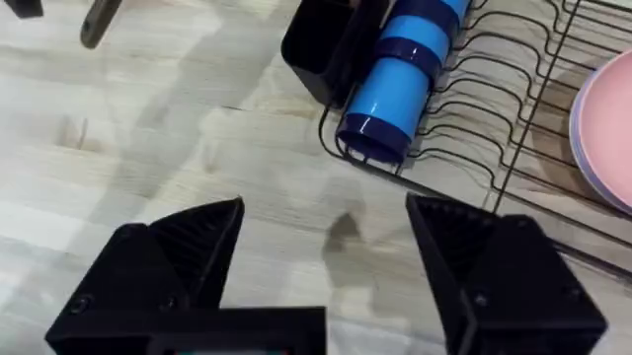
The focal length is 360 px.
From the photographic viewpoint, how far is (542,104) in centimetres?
40.3

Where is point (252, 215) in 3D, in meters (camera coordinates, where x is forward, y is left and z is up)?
(0.446, 0.084, -0.053)

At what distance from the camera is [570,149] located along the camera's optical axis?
0.391 metres

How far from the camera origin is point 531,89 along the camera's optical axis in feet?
1.338

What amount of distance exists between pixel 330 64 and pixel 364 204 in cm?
17.4

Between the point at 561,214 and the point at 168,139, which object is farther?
the point at 168,139

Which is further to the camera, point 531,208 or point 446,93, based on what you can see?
point 446,93

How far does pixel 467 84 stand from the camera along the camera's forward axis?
422 mm

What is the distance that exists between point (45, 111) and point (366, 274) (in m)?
0.513

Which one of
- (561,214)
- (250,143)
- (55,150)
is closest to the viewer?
(561,214)

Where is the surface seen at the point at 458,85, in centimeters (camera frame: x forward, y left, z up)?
(42.4, -16.2, 10.3)

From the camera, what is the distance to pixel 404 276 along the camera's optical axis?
15.89 inches

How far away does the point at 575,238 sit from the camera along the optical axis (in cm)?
37.8

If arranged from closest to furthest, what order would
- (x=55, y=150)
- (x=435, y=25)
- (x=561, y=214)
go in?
(x=435, y=25), (x=561, y=214), (x=55, y=150)

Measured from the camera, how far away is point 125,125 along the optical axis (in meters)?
0.500

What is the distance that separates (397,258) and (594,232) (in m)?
0.205

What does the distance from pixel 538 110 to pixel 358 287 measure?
0.283 meters

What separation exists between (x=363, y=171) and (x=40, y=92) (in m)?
0.493

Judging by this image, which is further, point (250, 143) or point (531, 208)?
point (250, 143)

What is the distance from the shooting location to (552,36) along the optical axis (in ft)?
1.351

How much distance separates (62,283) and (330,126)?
1.340ft

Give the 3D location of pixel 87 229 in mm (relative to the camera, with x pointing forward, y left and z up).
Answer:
(483, 312, -76)

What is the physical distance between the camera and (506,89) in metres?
0.412
